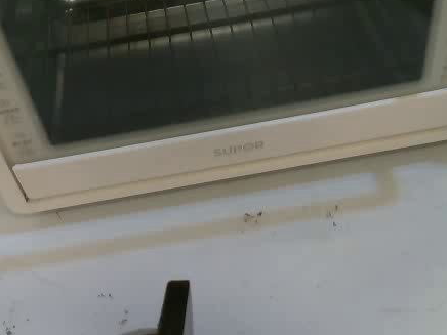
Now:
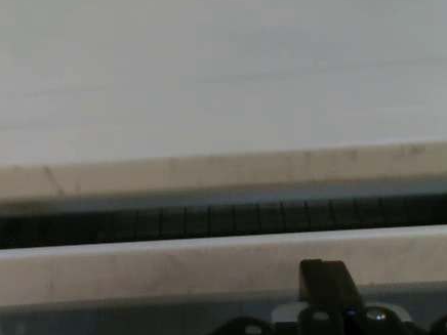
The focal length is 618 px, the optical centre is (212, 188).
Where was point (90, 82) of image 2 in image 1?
out of view
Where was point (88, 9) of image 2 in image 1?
out of view
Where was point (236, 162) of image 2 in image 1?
out of view
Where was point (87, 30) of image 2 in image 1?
out of view
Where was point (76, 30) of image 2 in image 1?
out of view
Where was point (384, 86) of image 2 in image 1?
out of view
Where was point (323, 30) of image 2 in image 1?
out of view
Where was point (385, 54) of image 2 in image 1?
out of view
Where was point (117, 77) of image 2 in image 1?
out of view
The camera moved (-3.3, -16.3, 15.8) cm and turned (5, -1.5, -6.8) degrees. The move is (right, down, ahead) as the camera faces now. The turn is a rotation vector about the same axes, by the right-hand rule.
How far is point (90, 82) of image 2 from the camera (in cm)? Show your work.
In image 1: out of view, so can't triangulate
Estimated depth ≈ 26.0 cm
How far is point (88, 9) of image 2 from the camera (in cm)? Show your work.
In image 1: out of view, so can't triangulate
Estimated depth ≈ 31.4 cm
